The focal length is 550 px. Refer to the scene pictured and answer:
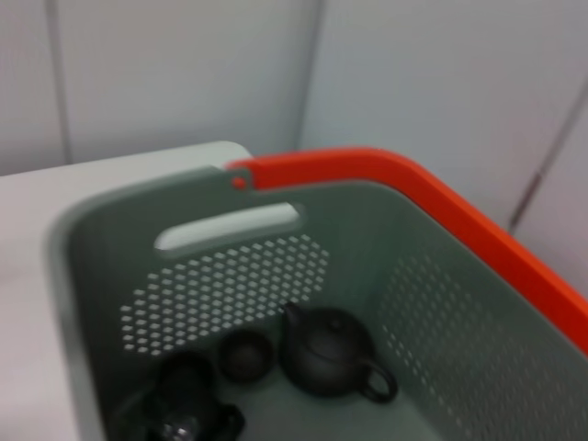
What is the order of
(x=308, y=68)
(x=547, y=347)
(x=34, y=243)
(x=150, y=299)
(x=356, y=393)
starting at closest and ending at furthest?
(x=547, y=347), (x=150, y=299), (x=356, y=393), (x=34, y=243), (x=308, y=68)

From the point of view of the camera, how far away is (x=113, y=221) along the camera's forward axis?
1.089 ft

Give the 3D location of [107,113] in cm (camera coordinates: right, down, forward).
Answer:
(-22.8, -13.1, 66.6)

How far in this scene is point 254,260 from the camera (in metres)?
0.418

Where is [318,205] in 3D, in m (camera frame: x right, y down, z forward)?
(0.014, -0.013, 0.407)

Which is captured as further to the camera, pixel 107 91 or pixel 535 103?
pixel 107 91

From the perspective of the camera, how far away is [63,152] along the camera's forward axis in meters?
0.671

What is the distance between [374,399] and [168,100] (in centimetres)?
44.1

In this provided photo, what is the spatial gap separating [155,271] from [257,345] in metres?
0.122

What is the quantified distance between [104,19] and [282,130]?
0.930ft

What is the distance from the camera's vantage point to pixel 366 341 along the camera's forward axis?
44.3 cm

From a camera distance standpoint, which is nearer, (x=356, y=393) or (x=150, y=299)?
(x=150, y=299)

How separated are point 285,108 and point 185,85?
15.0 centimetres

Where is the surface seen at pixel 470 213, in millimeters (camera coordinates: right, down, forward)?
(110, -6, 358)

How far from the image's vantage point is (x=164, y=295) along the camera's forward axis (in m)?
0.395

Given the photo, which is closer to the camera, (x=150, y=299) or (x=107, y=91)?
(x=150, y=299)

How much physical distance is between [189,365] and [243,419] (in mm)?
61

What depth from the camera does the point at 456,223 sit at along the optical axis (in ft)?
1.209

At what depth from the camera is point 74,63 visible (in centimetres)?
61.3

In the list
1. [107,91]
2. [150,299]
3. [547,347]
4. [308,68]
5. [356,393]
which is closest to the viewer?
[547,347]

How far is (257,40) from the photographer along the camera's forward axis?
694mm

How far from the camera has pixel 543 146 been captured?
446 mm

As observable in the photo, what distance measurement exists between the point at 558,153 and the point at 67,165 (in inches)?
20.47
